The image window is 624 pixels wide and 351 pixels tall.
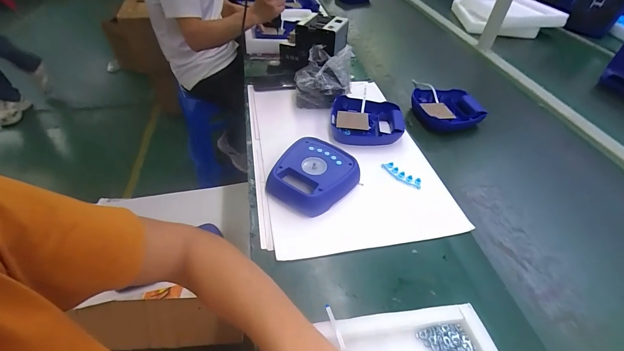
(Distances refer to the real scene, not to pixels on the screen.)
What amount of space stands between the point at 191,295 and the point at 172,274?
54.0 centimetres

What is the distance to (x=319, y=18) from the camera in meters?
0.899

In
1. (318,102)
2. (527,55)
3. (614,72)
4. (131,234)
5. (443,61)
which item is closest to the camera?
(131,234)

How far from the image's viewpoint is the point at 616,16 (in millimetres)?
1267

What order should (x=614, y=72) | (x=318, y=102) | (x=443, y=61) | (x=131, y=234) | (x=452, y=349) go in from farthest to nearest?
1. (x=443, y=61)
2. (x=614, y=72)
3. (x=318, y=102)
4. (x=452, y=349)
5. (x=131, y=234)

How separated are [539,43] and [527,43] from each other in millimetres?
64

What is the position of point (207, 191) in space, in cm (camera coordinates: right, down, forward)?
(-39.1, 5.8, 112.2)

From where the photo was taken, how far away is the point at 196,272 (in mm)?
375

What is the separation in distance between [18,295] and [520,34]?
5.390 feet

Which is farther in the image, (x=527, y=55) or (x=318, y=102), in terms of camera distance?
(x=527, y=55)

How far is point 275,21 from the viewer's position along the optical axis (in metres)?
1.004

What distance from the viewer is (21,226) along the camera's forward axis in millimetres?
249

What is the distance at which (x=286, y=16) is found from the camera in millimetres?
1268

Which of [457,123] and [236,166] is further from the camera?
[236,166]

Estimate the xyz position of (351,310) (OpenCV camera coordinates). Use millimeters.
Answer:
(60, 204, 455)

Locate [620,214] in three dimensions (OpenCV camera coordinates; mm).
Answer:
(638, 81, 622)

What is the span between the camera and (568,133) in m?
0.800

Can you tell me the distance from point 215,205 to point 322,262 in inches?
28.37

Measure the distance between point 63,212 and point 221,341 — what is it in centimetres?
72.2

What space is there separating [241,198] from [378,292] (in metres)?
0.746

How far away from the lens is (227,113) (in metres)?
1.203

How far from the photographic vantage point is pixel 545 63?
119.7cm
